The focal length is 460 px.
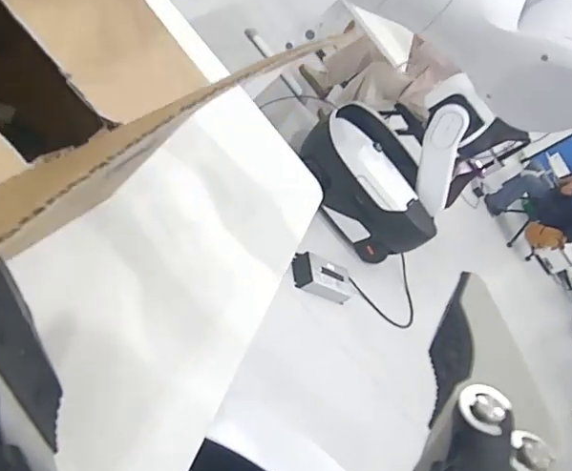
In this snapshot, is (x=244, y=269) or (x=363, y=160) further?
(x=363, y=160)

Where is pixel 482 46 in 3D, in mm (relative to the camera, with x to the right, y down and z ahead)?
(166, -162, 413)

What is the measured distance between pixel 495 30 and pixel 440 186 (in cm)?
173.7

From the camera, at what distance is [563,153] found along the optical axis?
15.957 ft

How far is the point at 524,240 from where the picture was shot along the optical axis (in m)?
4.923

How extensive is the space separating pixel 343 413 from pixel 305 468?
97.2cm

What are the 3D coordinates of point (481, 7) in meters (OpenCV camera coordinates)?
(0.160, -0.188, 0.397)

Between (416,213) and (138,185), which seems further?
(416,213)

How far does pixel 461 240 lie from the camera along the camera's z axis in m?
3.743

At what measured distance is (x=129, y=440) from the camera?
349mm

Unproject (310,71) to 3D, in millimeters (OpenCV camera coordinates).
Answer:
(144, -974, 2775)

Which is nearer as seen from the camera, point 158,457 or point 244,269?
point 158,457

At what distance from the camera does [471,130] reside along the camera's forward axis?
195.1cm

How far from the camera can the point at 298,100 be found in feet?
8.506

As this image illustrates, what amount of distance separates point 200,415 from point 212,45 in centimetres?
209.0

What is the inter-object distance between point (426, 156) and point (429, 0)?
1.710 metres

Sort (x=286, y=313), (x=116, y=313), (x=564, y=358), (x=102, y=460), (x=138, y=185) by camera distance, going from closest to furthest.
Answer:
(x=102, y=460)
(x=116, y=313)
(x=138, y=185)
(x=286, y=313)
(x=564, y=358)

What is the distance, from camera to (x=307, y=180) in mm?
773

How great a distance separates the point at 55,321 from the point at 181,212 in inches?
8.12

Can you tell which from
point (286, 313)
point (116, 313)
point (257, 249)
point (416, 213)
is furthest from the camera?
point (416, 213)

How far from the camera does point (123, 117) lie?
0.271m

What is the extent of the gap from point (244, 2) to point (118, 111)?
278.3 centimetres

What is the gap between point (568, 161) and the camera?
4841 millimetres
